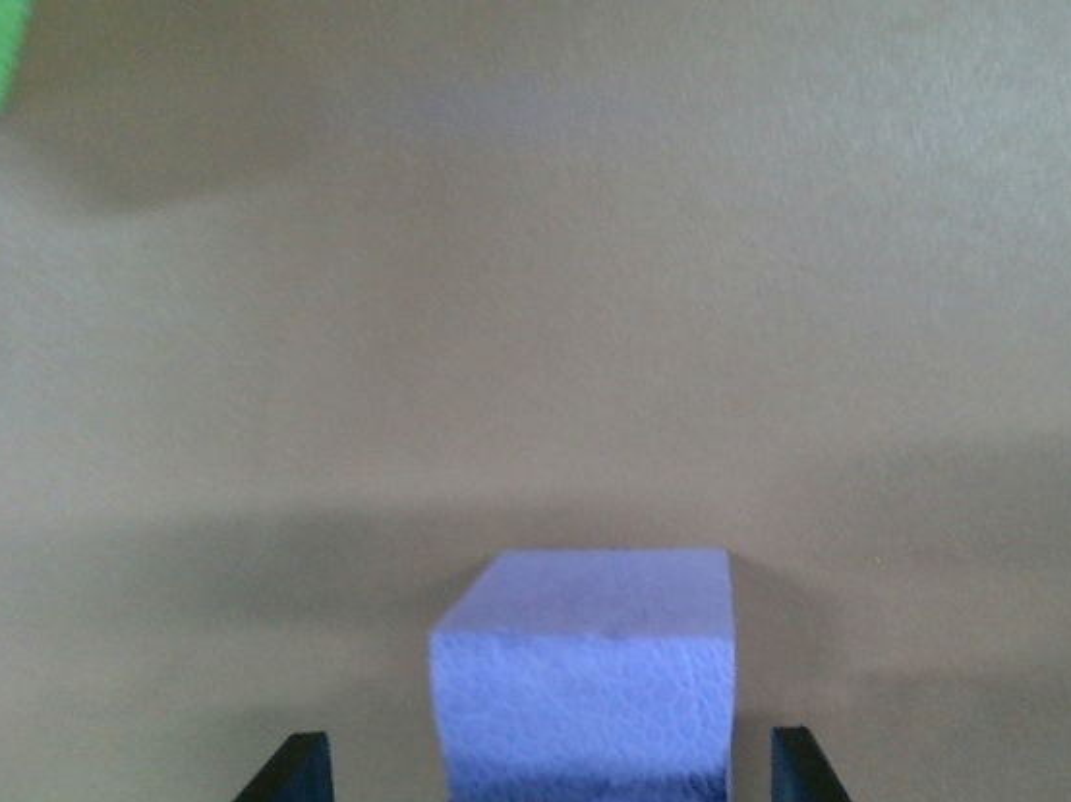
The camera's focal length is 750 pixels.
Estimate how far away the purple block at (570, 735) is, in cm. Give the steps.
True size ≈ 5.3 cm
Opposite edges: (441, 735), (729, 735)
Size in pixels = 729 − 441 = 288 px
Distance = focal length × true size / size in pixels = 750 × 5.3 / 288 = 13.8 cm
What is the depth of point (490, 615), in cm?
14.3
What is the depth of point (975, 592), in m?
0.18
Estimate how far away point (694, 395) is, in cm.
18.3
